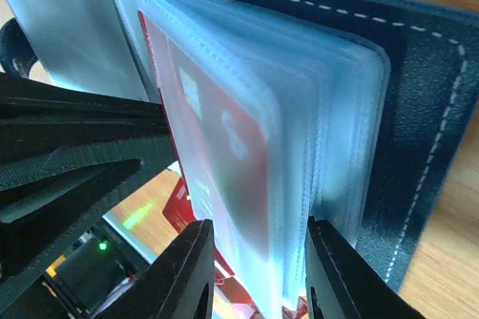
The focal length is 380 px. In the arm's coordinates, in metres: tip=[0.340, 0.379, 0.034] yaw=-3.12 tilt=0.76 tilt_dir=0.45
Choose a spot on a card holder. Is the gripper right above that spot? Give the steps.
Card holder: pixel (441, 49)
Where the gripper would land: (259, 239)
Offset right in the picture: about 0.021 m
Offset up in the picture: about 0.059 m
Picture right, in the arm's axes = (cos(yaw), sin(yaw)) = (cos(-3.12), sin(-3.12)) = (-1.000, -0.022)
Picture up, in the arm's axes = (-sin(yaw), cos(yaw)) = (0.022, -1.000)
Move = offset right * picture right + offset up * picture up = 0.021 * (-1.000, -0.022) + 0.059 * (0.022, -1.000) = (-0.020, -0.059) m
Target = tip + move = (0.340, 0.379) + (-0.020, -0.059) = (0.320, 0.320) m
Length of the move = sqrt((-0.020)^2 + (-0.059)^2) = 0.062 m
Lined up (within 0.02 m)? 0.062 >= 0.02, so no
